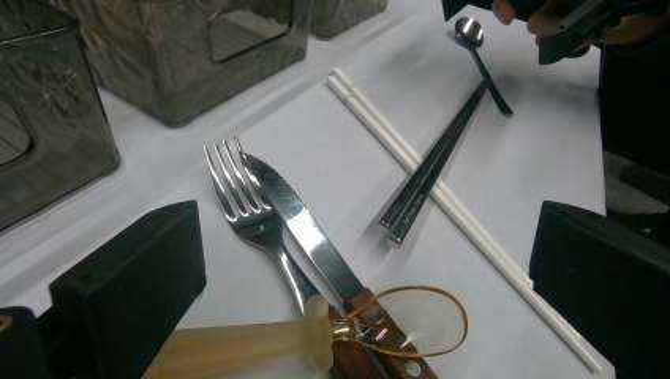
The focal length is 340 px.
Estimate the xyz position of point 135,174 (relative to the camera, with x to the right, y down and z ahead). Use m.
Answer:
(-0.109, -0.008, 0.185)

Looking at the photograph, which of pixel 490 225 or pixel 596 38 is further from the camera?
pixel 596 38

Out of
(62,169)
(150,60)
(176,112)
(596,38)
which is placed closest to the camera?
(62,169)

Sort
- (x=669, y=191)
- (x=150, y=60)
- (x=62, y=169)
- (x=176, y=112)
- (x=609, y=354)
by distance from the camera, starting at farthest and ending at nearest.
(x=669, y=191), (x=176, y=112), (x=150, y=60), (x=62, y=169), (x=609, y=354)

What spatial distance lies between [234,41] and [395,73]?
0.156 meters

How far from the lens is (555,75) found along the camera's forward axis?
37.7 centimetres

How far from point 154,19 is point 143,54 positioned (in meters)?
0.025

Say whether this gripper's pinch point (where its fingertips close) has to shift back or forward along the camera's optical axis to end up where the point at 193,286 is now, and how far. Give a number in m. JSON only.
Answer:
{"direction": "back", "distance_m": 0.031}

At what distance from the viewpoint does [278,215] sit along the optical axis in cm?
17.7

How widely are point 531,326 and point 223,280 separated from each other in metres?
0.145

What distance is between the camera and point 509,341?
0.154m

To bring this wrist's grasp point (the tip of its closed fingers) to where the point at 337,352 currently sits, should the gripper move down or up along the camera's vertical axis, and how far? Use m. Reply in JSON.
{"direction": "down", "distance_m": 0.054}

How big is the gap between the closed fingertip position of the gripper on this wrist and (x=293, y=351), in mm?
57

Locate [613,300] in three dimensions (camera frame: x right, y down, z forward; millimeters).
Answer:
(52, 21, 63)

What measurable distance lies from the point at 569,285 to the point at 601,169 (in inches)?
9.86

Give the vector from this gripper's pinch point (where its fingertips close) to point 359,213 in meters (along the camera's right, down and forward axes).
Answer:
(0.004, 0.006, 0.078)

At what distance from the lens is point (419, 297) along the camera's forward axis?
0.529 ft

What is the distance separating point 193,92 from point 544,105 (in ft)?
1.013

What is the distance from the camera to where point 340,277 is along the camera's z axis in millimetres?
156

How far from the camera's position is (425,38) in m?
0.386

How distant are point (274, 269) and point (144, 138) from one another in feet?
0.391

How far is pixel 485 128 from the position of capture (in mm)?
277

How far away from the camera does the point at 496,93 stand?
31.9 cm

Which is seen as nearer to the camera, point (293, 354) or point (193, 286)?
point (193, 286)

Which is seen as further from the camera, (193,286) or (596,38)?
(596,38)

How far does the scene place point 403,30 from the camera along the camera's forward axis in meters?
0.392

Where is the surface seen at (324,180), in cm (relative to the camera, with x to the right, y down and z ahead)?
(-0.6, -0.5, 20.6)
